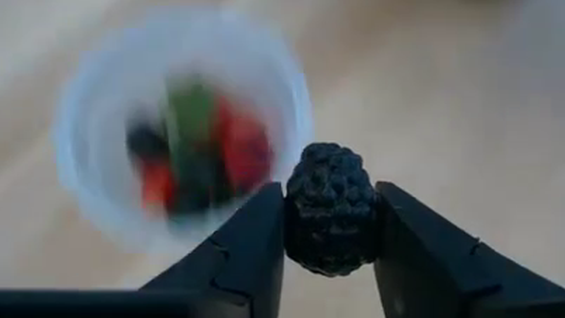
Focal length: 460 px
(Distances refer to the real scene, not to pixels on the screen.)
Operator: How far are point [52, 28] and point [172, 96] from each other?
Robot: about 11.3 cm
Operator: how much deeper in the frame is point [486, 89] than point [477, 269]
Robot: about 23.1 cm
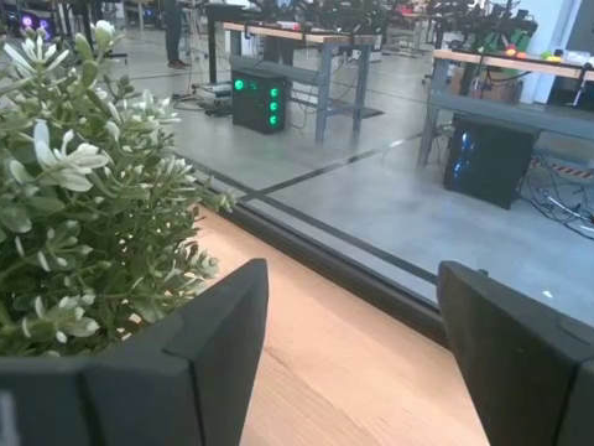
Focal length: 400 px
Operator: How far are point [430, 348] and point [412, 223] from each other?
Robot: about 202.0 cm
Operator: how much deeper in the frame is point [327, 214] than point [345, 271]
Robot: about 191.5 cm
